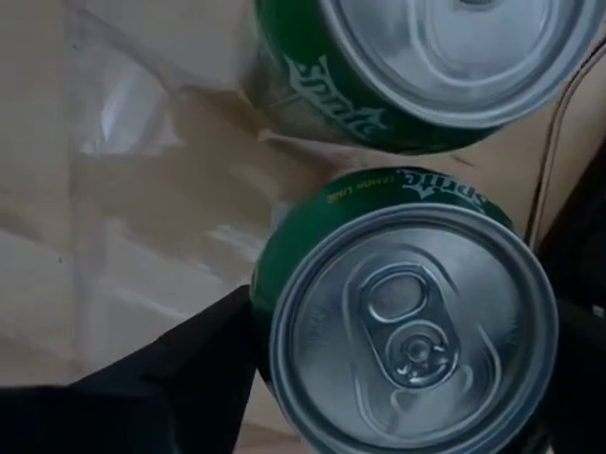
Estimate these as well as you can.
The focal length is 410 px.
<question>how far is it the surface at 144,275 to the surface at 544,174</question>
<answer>21.0 centimetres</answer>
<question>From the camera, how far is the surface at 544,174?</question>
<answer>21.2 centimetres</answer>
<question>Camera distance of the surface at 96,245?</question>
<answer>18.5 centimetres</answer>
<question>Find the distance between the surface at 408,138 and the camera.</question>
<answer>7.4 centimetres</answer>
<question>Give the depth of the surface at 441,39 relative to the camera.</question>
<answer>6.2 centimetres</answer>
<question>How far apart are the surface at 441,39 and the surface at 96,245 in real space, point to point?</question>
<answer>16.9 centimetres</answer>
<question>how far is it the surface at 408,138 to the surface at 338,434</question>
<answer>5.6 centimetres</answer>
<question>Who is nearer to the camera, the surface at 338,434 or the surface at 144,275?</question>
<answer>the surface at 338,434</answer>
